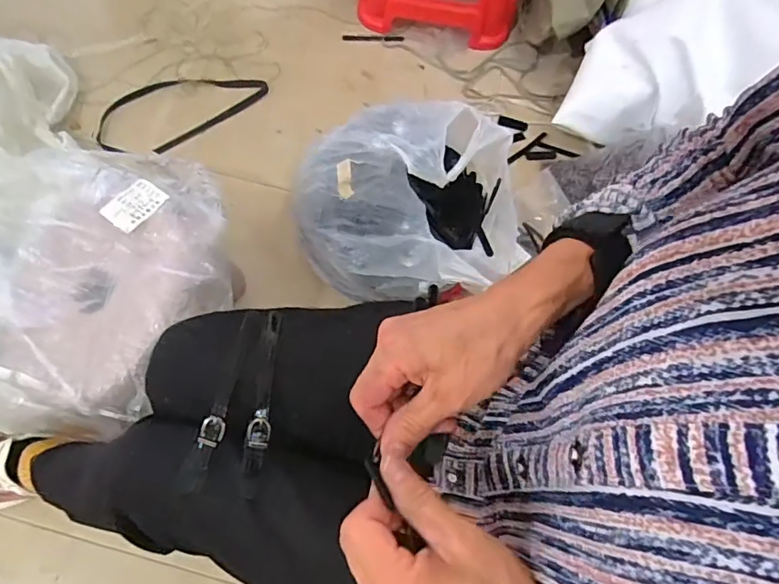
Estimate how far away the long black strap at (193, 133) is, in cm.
96.8
